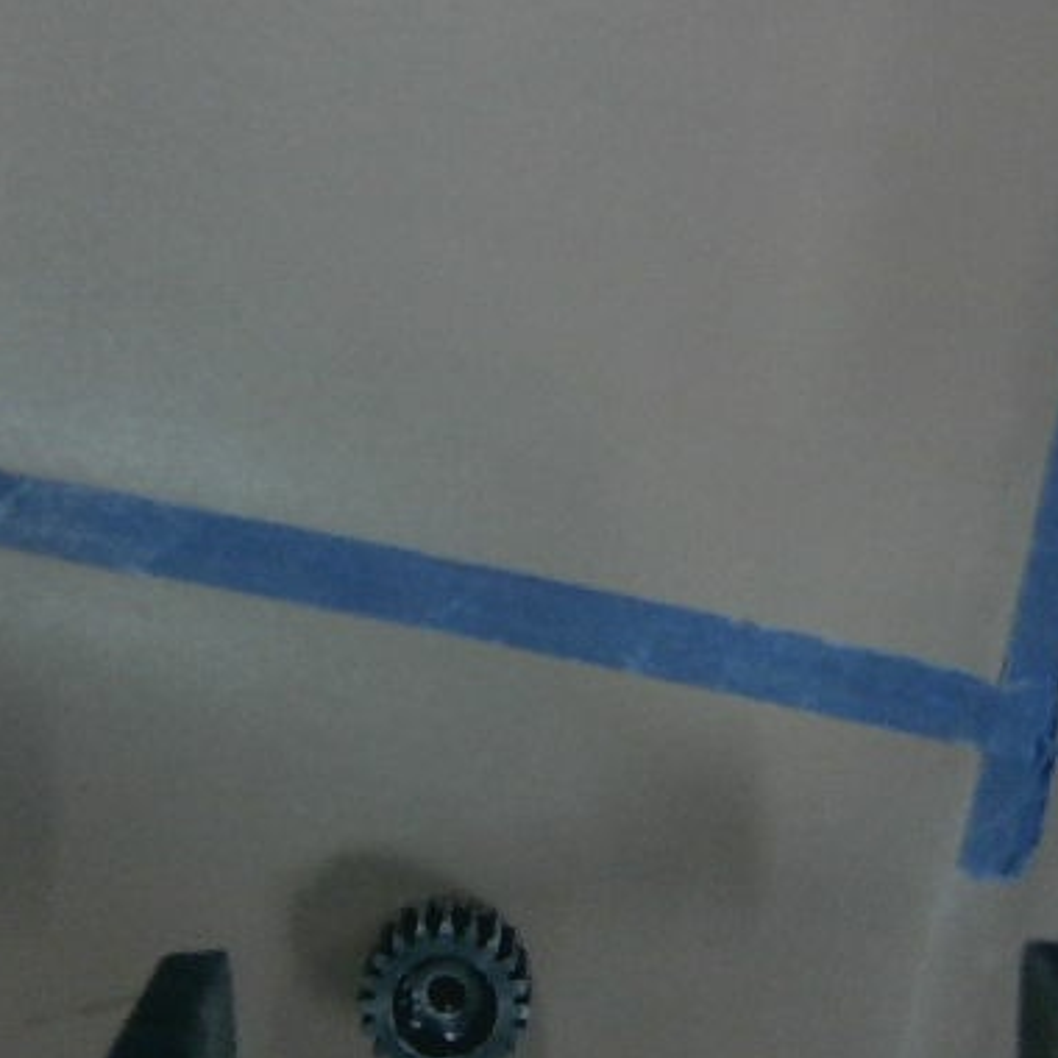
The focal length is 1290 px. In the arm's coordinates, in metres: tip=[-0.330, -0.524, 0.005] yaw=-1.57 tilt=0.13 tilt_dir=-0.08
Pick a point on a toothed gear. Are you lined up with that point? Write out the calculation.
Toothed gear: pixel (444, 981)
Where the gripper would land: (610, 942)
Offset right in the image: about -0.022 m
Offset up in the image: about -0.003 m
Image right, in the arm's axes = (cos(yaw), sin(yaw)) = (cos(-1.57), sin(-1.57)) = (0.001, -1.000)
Image up, in the arm's axes = (-sin(yaw), cos(yaw)) = (1.000, 0.001)
Move = offset right * image right + offset up * image up = -0.022 * (0.001, -1.000) + (-0.003) * (1.000, 0.001) = (-0.003, 0.022) m
Target = tip + move = (-0.330, -0.524) + (-0.003, 0.022) = (-0.333, -0.502) m
Length of the move = sqrt((-0.003)^2 + 0.022^2) = 0.022 m
Lined up (within 0.02 m)? 0.022 >= 0.02, so no
